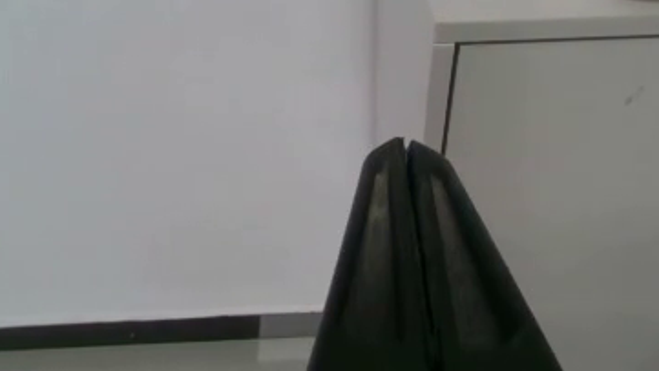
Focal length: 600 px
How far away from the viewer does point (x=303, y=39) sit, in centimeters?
around 53.1 cm
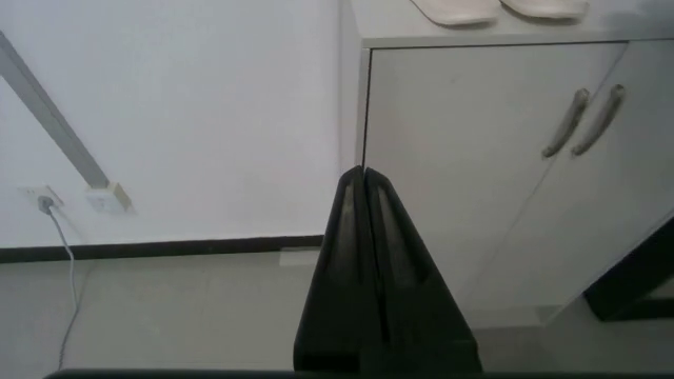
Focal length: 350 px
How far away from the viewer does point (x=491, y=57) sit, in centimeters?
around 30.8 cm
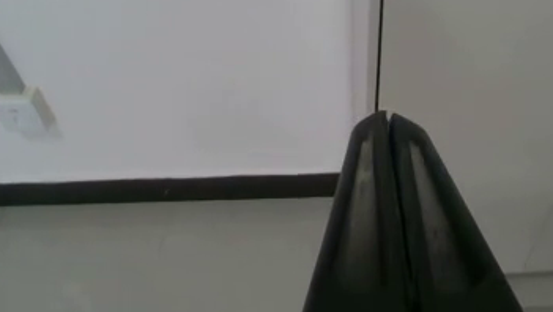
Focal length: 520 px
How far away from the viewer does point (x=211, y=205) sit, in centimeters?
around 101.0 cm
